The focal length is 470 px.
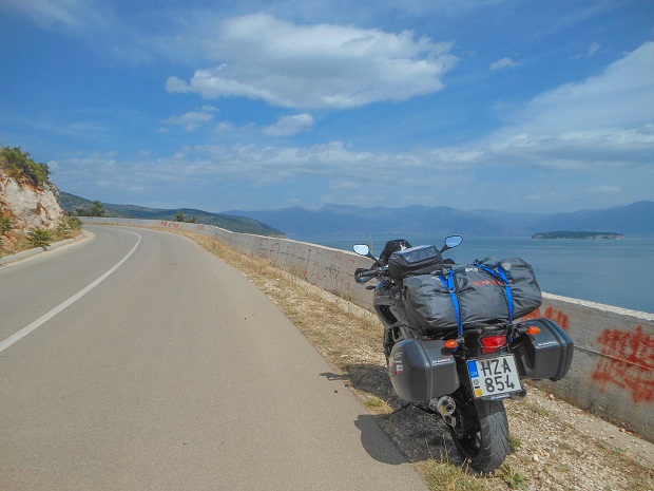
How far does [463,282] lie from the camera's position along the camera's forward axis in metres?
3.34

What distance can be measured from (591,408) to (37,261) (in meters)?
19.4

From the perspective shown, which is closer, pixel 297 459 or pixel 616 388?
pixel 297 459

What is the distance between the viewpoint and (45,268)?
609 inches

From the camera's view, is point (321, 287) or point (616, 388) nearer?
point (616, 388)

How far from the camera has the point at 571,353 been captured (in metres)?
3.46

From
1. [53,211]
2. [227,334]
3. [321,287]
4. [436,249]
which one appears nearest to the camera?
[436,249]

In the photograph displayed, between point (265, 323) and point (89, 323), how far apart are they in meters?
2.80

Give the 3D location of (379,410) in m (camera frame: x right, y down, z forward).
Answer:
(0.49, 1.56, 4.45)

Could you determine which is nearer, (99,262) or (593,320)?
(593,320)

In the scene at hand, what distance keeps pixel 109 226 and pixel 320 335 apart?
196 ft

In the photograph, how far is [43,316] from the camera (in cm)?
796

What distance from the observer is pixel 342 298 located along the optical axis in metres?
10.6

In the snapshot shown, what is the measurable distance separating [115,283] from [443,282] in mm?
10749

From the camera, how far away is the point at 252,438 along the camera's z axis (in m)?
3.73

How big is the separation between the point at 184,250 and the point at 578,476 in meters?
23.4

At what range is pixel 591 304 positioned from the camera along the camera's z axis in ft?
15.0

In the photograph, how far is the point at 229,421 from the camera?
4027 mm

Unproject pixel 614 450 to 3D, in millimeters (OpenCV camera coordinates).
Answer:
(2263, 1611, 3705)

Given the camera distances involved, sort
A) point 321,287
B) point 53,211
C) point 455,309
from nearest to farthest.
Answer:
point 455,309 < point 321,287 < point 53,211

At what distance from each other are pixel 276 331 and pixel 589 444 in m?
4.70

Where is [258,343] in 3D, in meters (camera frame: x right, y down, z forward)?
(-0.96, 1.38, 6.63)

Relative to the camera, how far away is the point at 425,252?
13.0 ft
